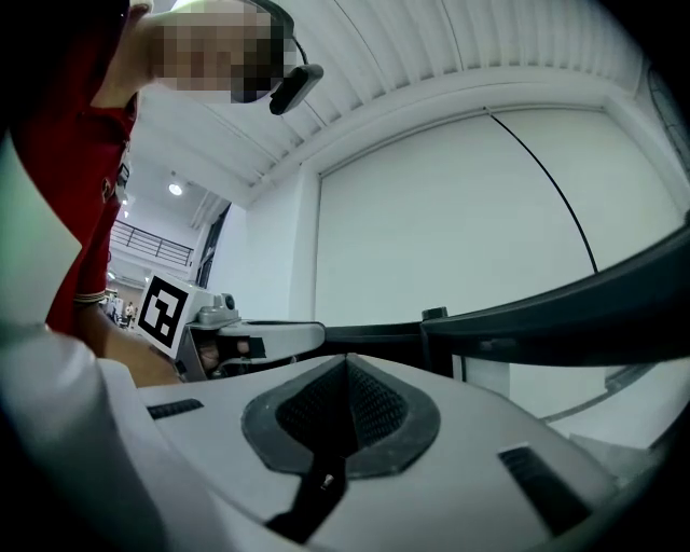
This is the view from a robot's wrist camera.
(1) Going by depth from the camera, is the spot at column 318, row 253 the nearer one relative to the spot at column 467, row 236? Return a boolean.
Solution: false
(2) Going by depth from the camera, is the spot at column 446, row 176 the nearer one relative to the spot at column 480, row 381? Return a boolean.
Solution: false
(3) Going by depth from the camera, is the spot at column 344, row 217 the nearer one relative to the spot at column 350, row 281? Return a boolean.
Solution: false
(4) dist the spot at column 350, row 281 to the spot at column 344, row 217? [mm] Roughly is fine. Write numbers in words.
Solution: five hundred eighty-nine millimetres
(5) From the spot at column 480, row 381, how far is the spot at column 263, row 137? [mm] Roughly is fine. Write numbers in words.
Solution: two thousand five hundred fifteen millimetres
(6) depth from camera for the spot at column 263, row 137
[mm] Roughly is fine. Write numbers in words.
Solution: one thousand five hundred twelve millimetres
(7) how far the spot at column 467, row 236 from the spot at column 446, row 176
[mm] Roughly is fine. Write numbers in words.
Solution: five hundred eleven millimetres
